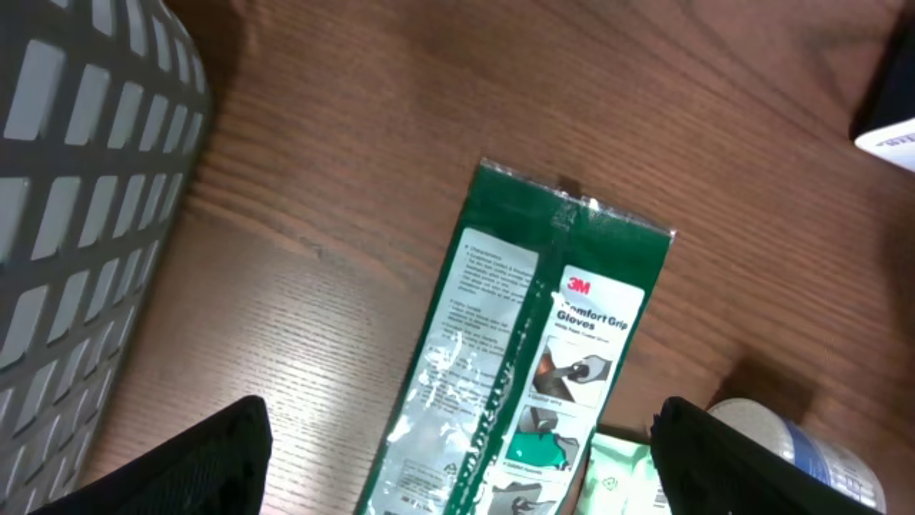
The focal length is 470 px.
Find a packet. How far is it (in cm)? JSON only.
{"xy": [554, 259], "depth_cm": 29.9}
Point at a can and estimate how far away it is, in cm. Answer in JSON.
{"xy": [821, 458], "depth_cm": 28.5}
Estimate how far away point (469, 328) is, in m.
0.30
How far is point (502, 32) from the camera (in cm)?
28.5
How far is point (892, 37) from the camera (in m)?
0.32
